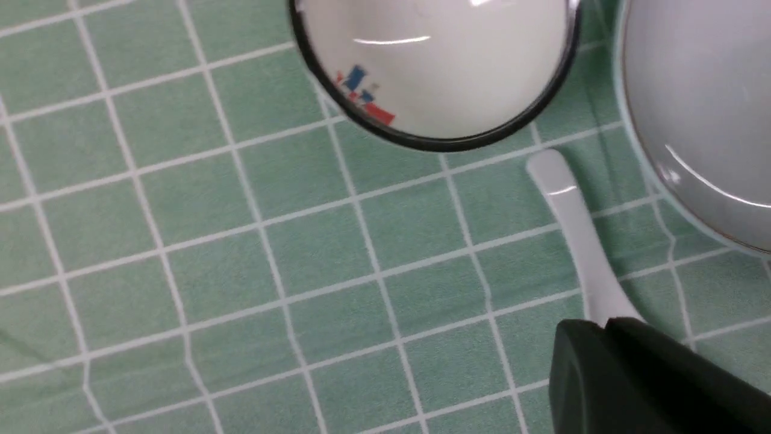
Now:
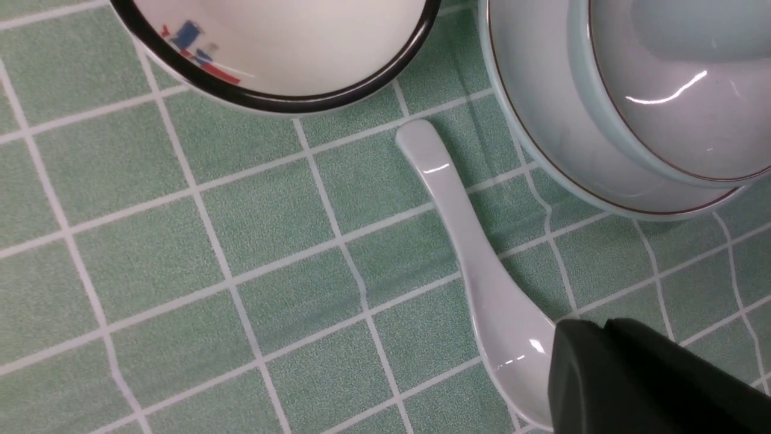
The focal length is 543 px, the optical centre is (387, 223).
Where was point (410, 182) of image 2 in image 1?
[538, 203]
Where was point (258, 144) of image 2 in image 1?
[409, 164]
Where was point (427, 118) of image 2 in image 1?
[558, 147]
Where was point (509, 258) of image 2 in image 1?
[629, 281]
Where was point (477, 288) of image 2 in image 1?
[592, 305]
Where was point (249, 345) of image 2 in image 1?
[391, 328]
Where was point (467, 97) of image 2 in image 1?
[598, 129]
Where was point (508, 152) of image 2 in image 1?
[636, 182]
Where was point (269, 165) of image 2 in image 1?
[416, 182]
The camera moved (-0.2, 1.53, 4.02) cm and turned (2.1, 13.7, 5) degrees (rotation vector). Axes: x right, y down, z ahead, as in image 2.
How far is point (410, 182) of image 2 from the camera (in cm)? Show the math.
Match in image 1: (538, 203)
Lens distortion: small
Corrected for the turn = (538, 203) rotated by (-2.1, -13.7, -5) degrees = (403, 216)
Parallax in y = 216 - 182 = 34 px
Pixels from centre = 216 - 223 = -7 px
Depth = (focal length * move down - pixels from centre * move ahead) / parallax = (543 * 1.53 - (-7) * 4.02) / 34 = (830.79 - (-28.14)) / 34 = 858.93 / 34 = 25.3 cm
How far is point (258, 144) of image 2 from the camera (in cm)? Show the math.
Match in image 1: (409, 164)
Lens distortion: small
Corrected for the turn = (409, 164) rotated by (-2.1, -13.7, -5) degrees = (274, 187)
Parallax in y = 187 - 144 = 43 px
Pixels from centre = 187 - 223 = -36 px
Depth = (focal length * move down - pixels from centre * move ahead) / parallax = (543 * 1.53 - (-36) * 4.02) / 43 = (830.79 - (-144.72)) / 43 = 975.51 / 43 = 22.7 cm
